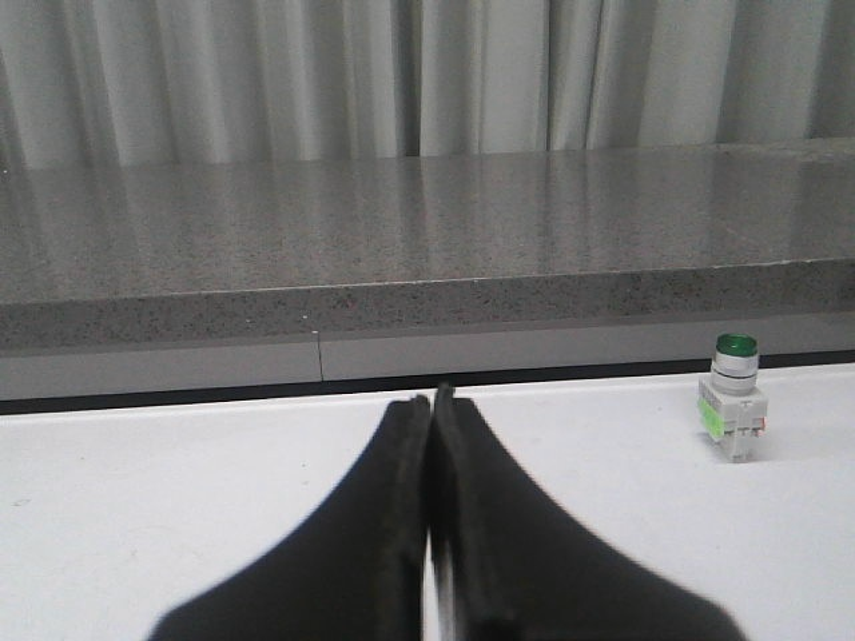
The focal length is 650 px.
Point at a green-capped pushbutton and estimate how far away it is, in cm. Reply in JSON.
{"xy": [731, 417], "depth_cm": 42.3}
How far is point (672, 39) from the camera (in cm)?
107.8
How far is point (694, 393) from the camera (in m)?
0.52
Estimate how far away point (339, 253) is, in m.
0.59
